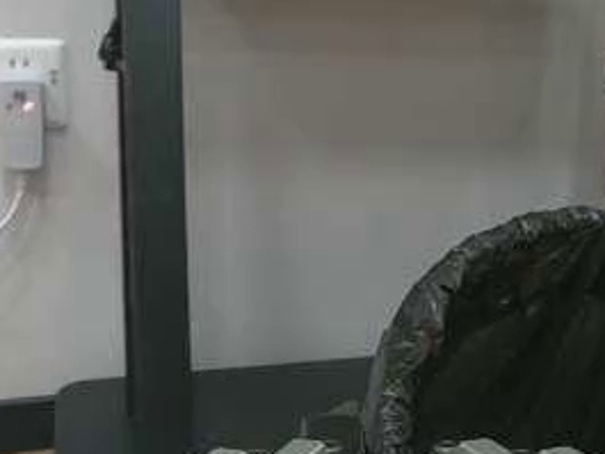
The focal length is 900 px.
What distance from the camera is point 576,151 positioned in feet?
3.520

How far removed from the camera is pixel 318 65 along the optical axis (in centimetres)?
95.7

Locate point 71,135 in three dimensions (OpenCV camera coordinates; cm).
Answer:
(-22.9, -9.1, 90.3)

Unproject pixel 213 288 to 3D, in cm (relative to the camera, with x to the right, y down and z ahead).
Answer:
(-9.7, 6.8, 99.1)

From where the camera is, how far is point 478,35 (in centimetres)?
99.6

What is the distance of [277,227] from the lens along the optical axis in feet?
3.261

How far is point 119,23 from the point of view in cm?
71.2

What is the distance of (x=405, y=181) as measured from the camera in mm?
1022

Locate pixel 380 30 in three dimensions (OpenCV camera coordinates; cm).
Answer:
(8.4, -21.1, 96.4)

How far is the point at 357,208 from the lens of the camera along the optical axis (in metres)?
1.015

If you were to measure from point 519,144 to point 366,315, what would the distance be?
0.270m

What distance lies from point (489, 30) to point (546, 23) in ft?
0.238

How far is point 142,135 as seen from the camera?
652 millimetres

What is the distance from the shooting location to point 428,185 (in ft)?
3.385

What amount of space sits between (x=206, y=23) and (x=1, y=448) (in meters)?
0.498

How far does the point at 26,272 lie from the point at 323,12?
0.408 metres
